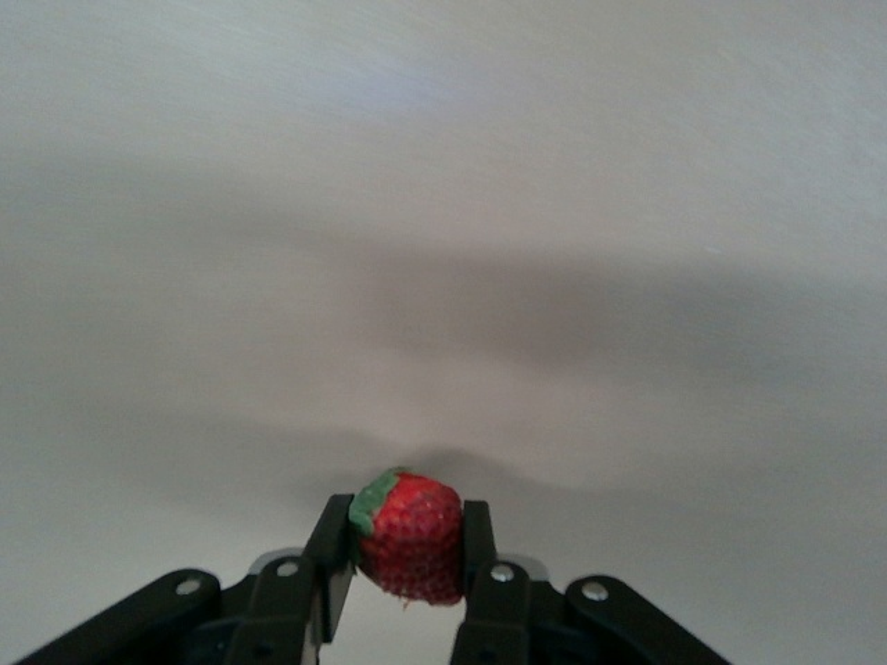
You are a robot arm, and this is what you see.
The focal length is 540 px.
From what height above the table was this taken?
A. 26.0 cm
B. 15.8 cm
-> B. 15.8 cm
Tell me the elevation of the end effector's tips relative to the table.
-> 1.9 cm.
